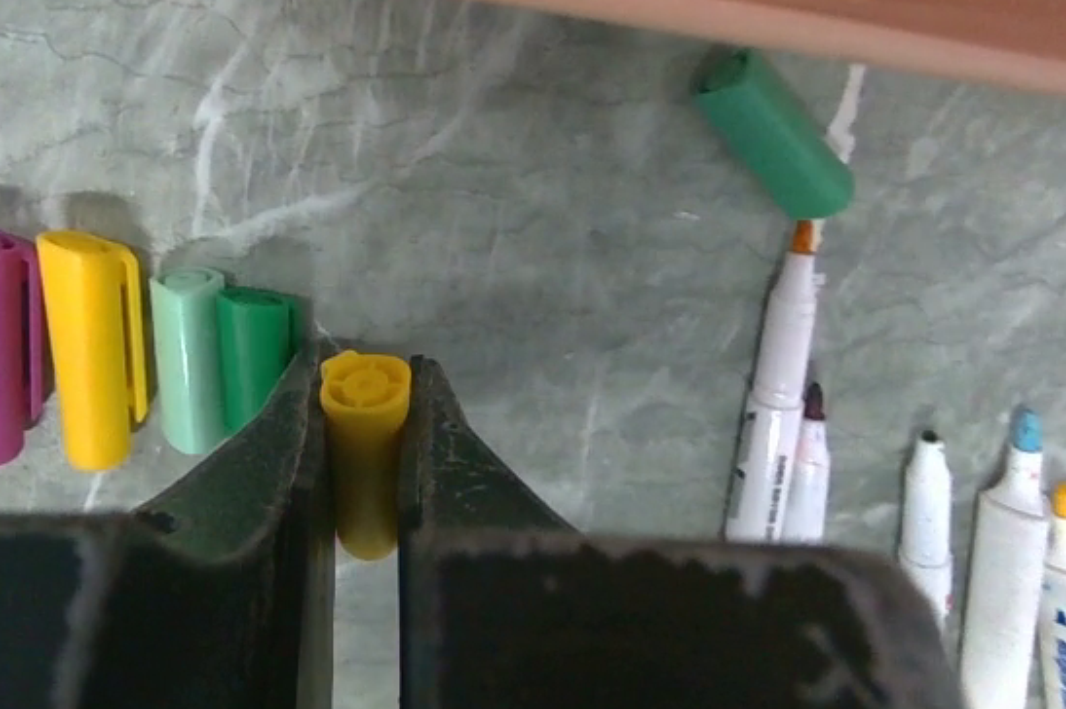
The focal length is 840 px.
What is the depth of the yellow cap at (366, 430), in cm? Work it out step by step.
Actual size: about 3.0 cm
Opposite edges: (366, 353), (366, 559)
Size in the image = 559 - 353 = 206 px
Distance = focal length * actual size / size in the image = 840 * 3.0 / 206 = 12.2 cm
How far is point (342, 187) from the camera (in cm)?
14.2
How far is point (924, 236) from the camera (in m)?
0.15
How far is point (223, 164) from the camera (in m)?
0.14
